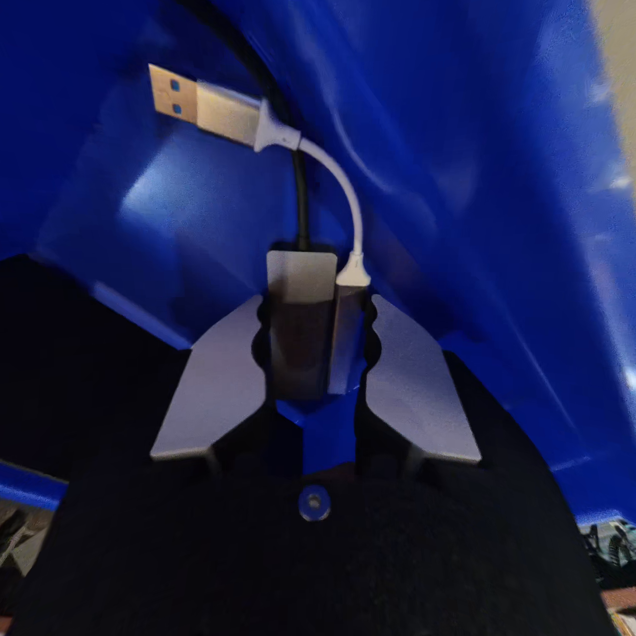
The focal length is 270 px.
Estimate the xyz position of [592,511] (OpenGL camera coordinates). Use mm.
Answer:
(89, -63, -86)

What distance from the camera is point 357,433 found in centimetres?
7.8

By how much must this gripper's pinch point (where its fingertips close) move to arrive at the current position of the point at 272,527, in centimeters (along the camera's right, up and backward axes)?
(-0.7, -4.6, 9.7)

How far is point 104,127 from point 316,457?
0.639 feet

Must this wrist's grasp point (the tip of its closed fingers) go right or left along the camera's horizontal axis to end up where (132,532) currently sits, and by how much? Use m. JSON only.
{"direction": "left", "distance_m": 0.031}

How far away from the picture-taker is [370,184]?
0.095 metres

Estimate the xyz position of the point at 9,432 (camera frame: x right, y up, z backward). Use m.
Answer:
(-0.098, -0.036, -0.085)

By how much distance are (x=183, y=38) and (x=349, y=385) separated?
17.7cm

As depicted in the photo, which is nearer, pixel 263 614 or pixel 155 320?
pixel 263 614

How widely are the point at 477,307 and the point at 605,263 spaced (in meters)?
0.061

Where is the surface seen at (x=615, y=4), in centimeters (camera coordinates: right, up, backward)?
(9.5, 10.0, -8.5)

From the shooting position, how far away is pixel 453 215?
6.2 cm

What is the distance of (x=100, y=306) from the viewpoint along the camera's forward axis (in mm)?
133

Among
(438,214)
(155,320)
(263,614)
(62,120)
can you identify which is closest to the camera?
(263,614)

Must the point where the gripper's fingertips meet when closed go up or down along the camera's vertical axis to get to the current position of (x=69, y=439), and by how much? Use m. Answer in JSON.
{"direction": "down", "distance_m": 0.053}

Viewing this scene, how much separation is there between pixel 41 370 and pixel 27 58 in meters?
0.096

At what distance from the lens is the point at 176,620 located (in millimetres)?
37

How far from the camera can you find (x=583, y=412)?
0.242ft

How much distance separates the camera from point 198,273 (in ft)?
0.443

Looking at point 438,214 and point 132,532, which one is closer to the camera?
point 132,532

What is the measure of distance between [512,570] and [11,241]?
0.622 feet

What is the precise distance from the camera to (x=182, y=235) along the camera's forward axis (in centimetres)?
12.4

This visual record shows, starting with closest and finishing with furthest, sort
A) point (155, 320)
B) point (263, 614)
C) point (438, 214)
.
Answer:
1. point (263, 614)
2. point (438, 214)
3. point (155, 320)

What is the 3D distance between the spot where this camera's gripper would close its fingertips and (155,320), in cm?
9.2

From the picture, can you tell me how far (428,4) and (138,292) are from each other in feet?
0.505

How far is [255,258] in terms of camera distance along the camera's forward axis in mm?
132

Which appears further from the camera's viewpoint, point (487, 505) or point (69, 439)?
point (69, 439)
